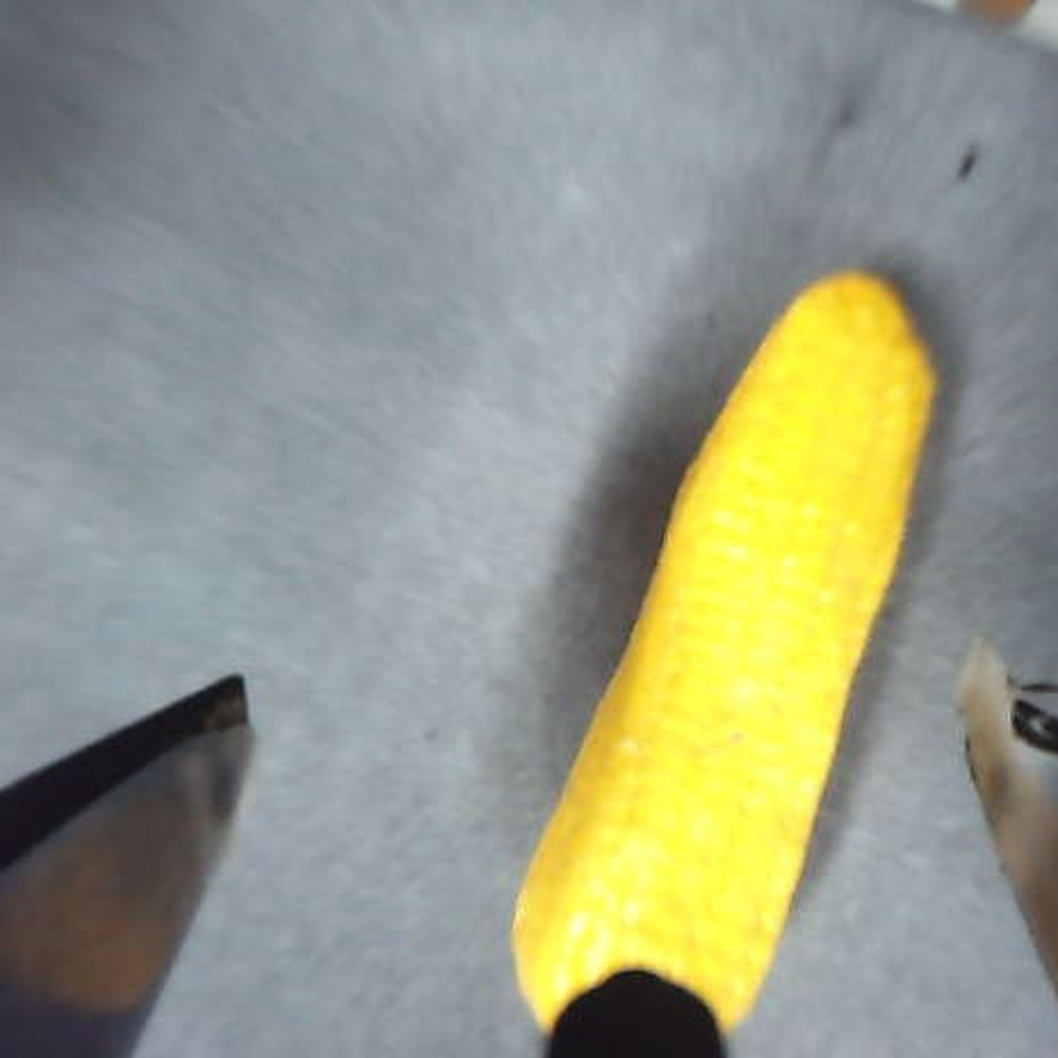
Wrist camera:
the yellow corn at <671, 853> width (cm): 3.6
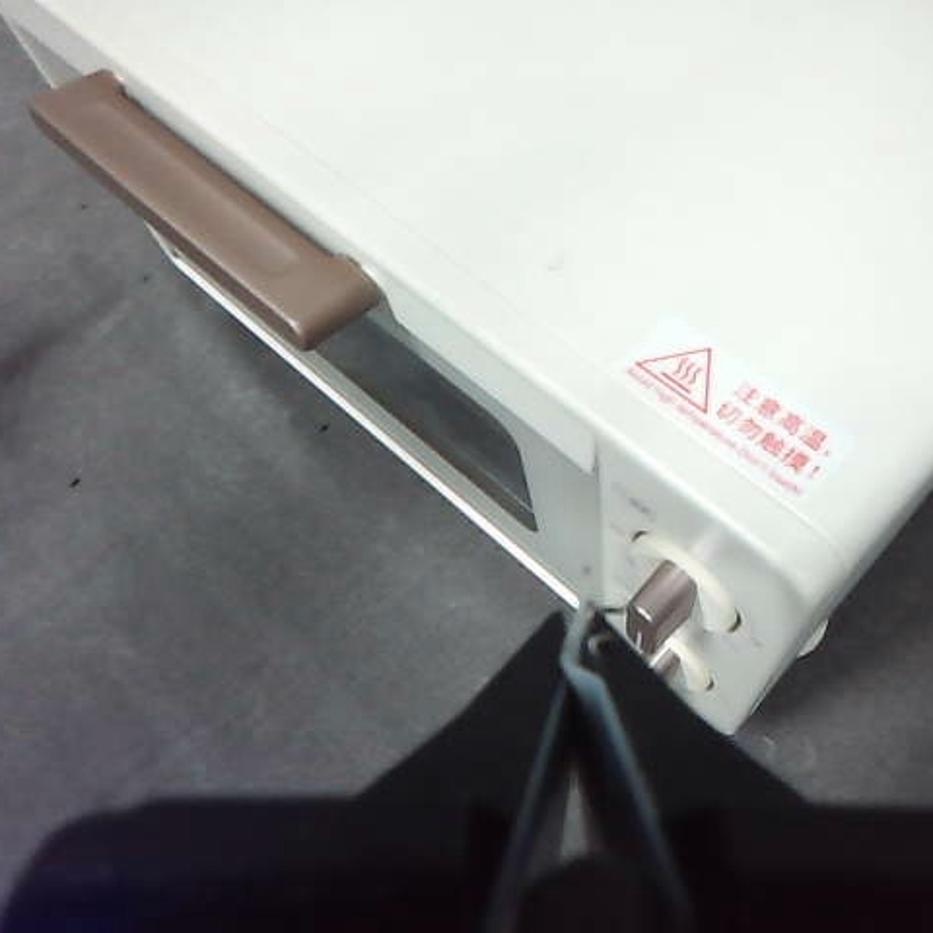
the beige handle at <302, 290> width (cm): 2.5
